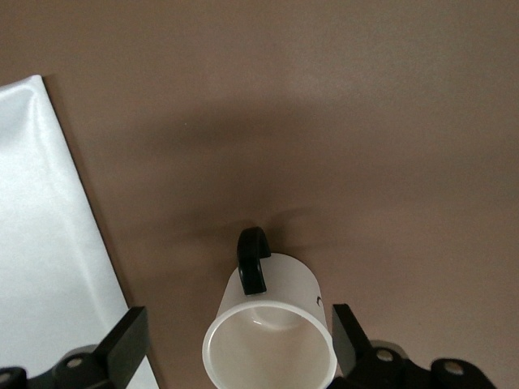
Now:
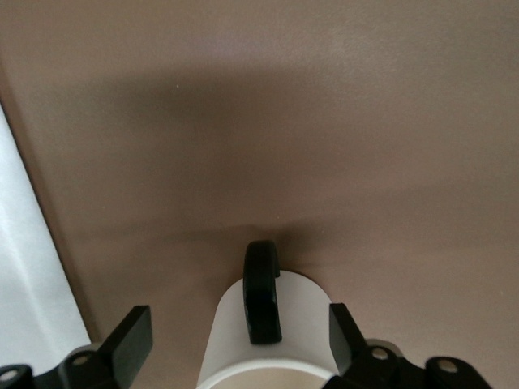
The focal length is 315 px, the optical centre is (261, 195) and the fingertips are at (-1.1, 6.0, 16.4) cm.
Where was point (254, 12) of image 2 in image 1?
[233, 69]
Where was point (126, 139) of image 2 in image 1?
[152, 164]
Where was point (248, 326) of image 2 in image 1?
[243, 286]
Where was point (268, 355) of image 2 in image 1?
[256, 299]
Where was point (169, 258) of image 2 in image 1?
[187, 250]
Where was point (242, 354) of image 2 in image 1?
[238, 301]
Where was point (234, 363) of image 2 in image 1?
[232, 307]
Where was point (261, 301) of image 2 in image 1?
[249, 263]
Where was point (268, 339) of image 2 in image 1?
[257, 289]
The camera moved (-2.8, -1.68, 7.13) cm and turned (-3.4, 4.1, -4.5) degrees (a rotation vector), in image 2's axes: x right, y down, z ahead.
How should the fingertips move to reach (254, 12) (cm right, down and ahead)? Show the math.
In image 1: (233, 69)
Lens distortion: small
Corrected for the turn = (233, 69) rotated by (3.4, -4.1, 4.5) degrees = (220, 43)
Shift in x = 220 - 254 = -34 px
Pixels from centre = 220 - 261 = -41 px
Depth = (focal length × move right - pixels from centre × move ahead) / shift = (315 × (-2.8) - (-41) × 7.13) / (-34) = (-882 - (-292.33)) / (-34) = -589.67 / (-34) = 17.3 cm
Right of the camera = (x - centre x) × depth / focal length = (254 - 261) × 17.3 / 315 = -0.4 cm
Down from the camera = (y - centre y) × depth / focal length = (12 - 195) × 17.3 / 315 = -10.1 cm
Offset = (right, down, depth) - fingertips = (-0.4, -10.1, 17.3) - (-1.1, 6.0, 16.4) = (0.7, -16.1, 0.9) cm
Is that point where the fingertips would close? no
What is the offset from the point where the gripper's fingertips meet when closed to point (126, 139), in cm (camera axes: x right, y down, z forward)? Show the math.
In image 1: (152, 164)
Lens distortion: small
Corrected for the turn = (152, 164) rotated by (3.4, -4.1, 4.5) degrees = (129, 134)
Shift in y = 134 - 139 = -5 px, too small to triangulate
Depth by eye ≈ 19.7 cm
Right of the camera = (x - centre x) × depth / focal length = (126 - 261) × 19.7 / 315 = -8.4 cm
Down from the camera = (y - centre y) × depth / focal length = (139 - 195) × 19.7 / 315 = -3.5 cm
Offset = (right, down, depth) - fingertips = (-8.4, -3.5, 19.7) - (-1.1, 6.0, 16.4) = (-7.3, -9.5, 3.3) cm
Is that point where the fingertips would close? no
